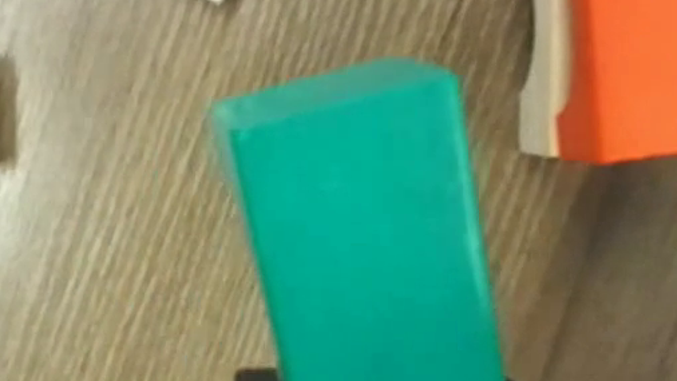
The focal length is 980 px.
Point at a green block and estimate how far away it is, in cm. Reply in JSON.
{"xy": [363, 281], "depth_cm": 13.3}
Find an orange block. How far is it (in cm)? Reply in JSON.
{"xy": [661, 0], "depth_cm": 19.1}
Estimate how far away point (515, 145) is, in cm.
25.3
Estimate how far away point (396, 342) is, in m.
0.135
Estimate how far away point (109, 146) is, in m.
0.256
